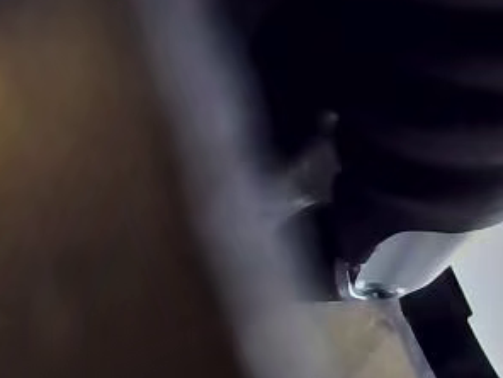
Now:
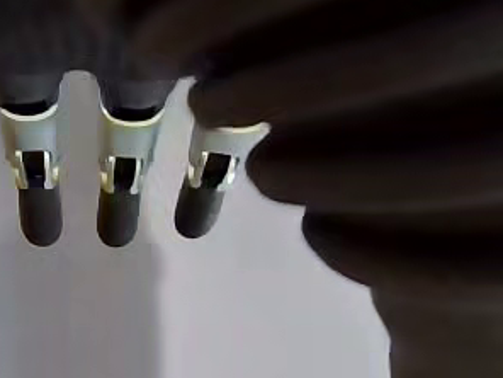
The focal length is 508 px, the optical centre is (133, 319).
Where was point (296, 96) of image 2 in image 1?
on the gripper
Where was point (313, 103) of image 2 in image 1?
on the gripper
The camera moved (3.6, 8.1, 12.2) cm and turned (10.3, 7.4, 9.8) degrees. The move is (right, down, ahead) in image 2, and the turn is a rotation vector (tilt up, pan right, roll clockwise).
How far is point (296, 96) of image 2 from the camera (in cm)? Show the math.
Same point in image 1: it moves with the camera, so can't triangulate
Estimated depth ≈ 6.7 cm
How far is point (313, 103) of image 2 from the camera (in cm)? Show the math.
Same point in image 1: it moves with the camera, so can't triangulate
Estimated depth ≈ 6.6 cm
